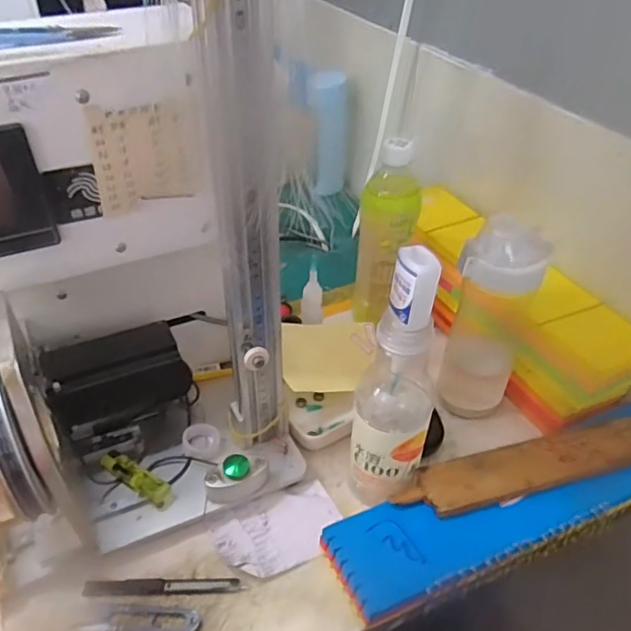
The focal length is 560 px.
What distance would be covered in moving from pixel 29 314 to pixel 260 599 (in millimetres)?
295

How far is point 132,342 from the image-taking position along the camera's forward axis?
473mm

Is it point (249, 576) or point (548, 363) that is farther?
point (548, 363)

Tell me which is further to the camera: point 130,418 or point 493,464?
point 130,418

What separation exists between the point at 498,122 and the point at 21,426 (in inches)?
21.74

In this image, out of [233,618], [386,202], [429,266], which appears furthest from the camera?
[386,202]

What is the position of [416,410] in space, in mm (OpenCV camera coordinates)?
(77, 75, 431)

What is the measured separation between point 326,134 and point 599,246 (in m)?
0.445

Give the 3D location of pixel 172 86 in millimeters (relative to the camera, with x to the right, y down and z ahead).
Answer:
(-96, -150, 393)

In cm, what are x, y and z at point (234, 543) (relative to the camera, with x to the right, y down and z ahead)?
(-6.9, 19.3, 45.0)

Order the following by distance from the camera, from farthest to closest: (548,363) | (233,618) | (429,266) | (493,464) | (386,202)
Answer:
1. (386,202)
2. (548,363)
3. (493,464)
4. (233,618)
5. (429,266)

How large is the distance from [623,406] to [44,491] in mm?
502

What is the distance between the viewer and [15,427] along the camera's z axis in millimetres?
319

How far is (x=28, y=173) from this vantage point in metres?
0.370

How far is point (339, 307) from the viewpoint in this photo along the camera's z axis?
0.722 m

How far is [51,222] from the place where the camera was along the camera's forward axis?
393 millimetres

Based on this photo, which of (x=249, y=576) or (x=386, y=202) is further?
(x=386, y=202)

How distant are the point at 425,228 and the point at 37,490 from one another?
491mm

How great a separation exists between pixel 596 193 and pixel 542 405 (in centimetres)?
20.1

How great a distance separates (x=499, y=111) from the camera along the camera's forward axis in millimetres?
631

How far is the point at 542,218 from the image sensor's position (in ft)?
1.978

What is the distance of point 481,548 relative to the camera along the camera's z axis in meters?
0.416

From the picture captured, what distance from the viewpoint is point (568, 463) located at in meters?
0.466
